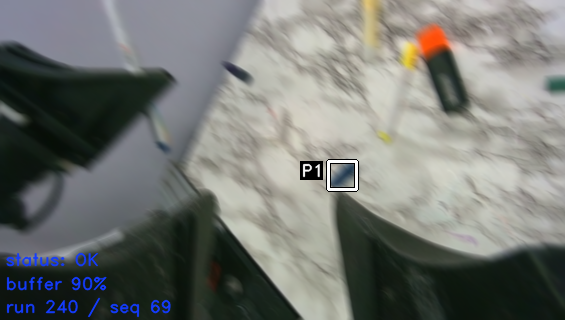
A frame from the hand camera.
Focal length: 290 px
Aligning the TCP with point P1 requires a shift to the right.
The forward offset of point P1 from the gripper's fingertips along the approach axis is 0.144 m.
